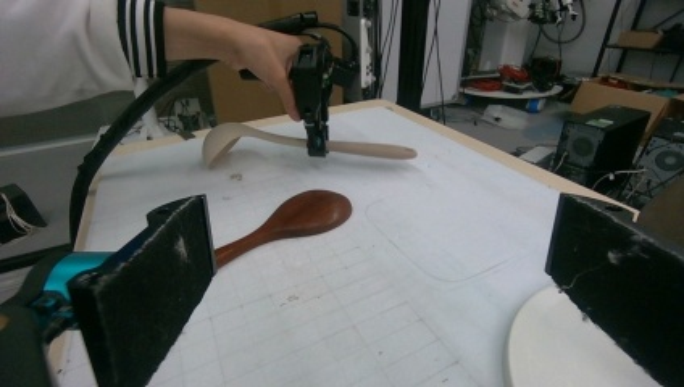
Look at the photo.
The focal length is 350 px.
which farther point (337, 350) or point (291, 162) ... Point (291, 162)
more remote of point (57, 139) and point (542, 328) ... Point (57, 139)
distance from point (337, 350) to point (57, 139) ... 289 cm
